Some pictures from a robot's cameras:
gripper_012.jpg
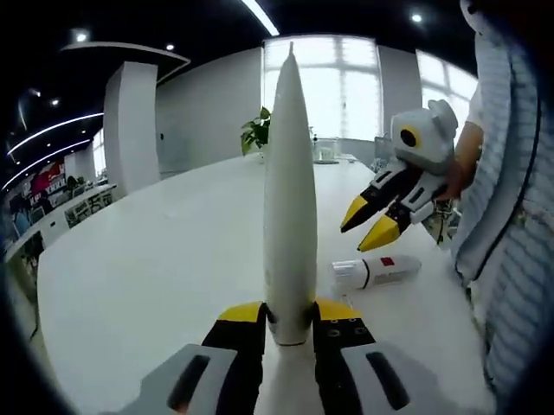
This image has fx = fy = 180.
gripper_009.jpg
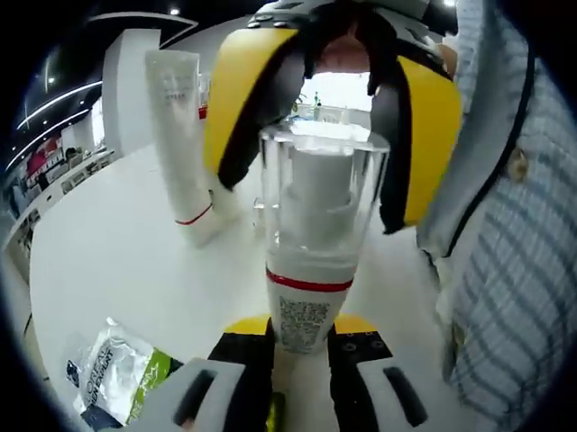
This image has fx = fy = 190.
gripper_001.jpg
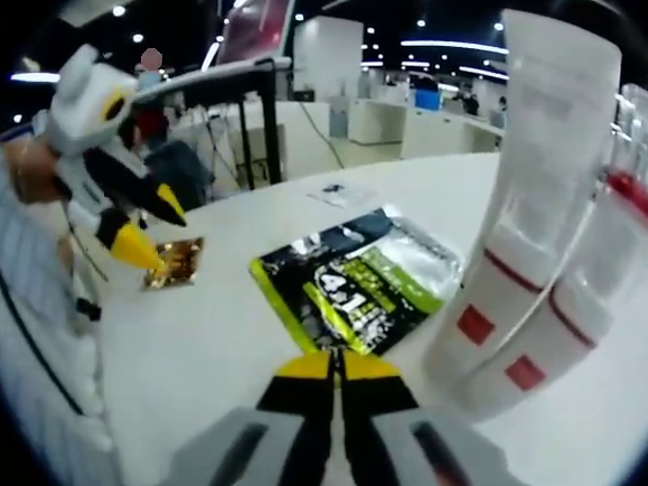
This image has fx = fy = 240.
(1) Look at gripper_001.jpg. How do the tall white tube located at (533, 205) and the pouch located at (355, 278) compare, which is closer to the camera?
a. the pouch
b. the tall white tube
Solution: b
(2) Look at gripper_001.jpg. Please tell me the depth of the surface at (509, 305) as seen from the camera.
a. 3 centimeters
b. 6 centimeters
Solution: b
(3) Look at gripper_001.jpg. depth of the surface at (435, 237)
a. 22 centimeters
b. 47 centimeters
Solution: a
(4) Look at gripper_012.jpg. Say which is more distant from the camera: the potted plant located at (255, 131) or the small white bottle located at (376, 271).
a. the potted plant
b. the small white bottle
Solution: a
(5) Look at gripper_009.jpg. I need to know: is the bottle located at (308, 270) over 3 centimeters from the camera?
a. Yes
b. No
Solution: a
